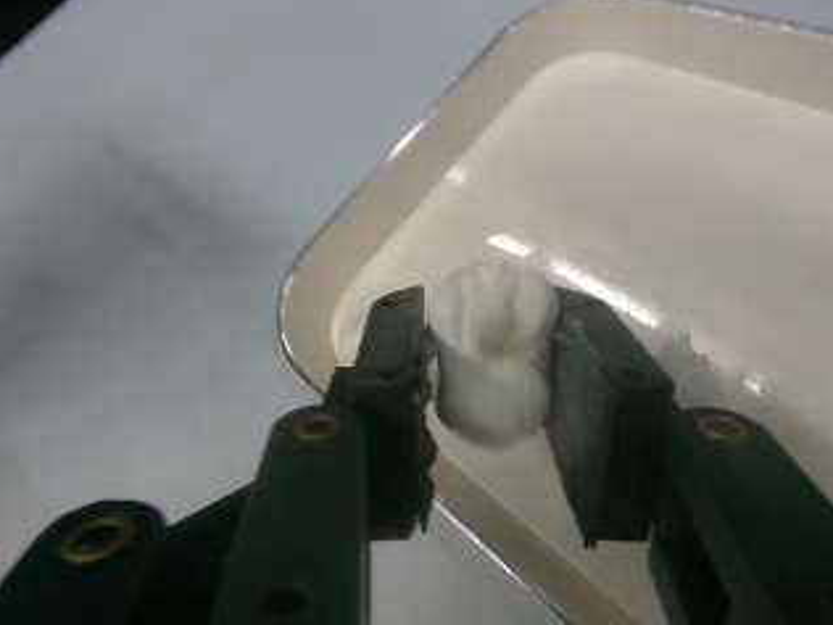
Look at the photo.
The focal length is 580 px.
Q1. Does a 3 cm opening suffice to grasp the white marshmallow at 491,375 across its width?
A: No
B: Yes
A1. B: Yes

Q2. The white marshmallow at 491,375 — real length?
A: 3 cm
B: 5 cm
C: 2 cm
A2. A: 3 cm

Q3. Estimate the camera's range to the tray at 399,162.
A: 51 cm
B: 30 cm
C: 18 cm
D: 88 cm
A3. C: 18 cm

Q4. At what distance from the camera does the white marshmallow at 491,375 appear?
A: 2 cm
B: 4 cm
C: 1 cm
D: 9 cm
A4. D: 9 cm

